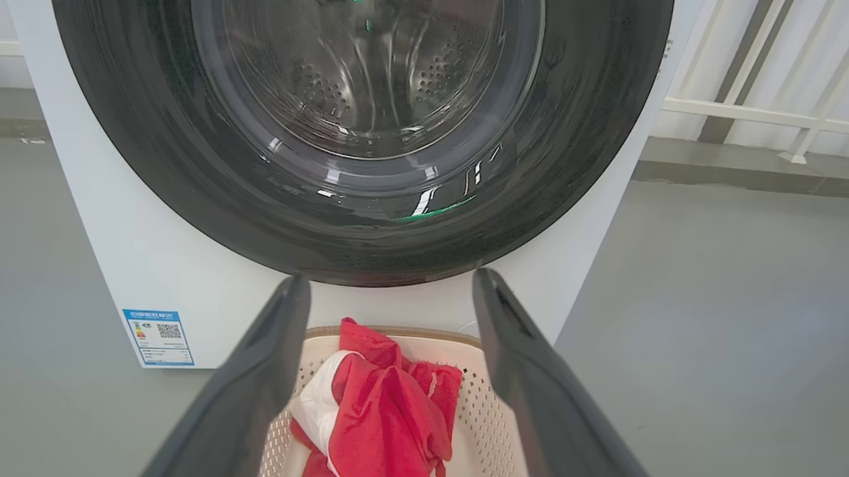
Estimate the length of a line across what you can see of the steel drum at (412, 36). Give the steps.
Physical span ≈ 28.5 cm
Edges: (198, 36), (539, 36)
Apparent span = 539 - 198 = 341 px
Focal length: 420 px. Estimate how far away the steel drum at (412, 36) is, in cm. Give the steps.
Depth = focal length · physical span / apparent span = 420 · 28.5 / 341 = 35.1 cm
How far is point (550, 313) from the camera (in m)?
0.55
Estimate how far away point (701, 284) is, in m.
0.83
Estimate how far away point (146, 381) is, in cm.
54.3
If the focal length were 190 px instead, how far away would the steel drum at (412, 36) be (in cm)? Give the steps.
Depth = focal length · physical span / apparent span = 190 · 28.5 / 341 = 15.9 cm
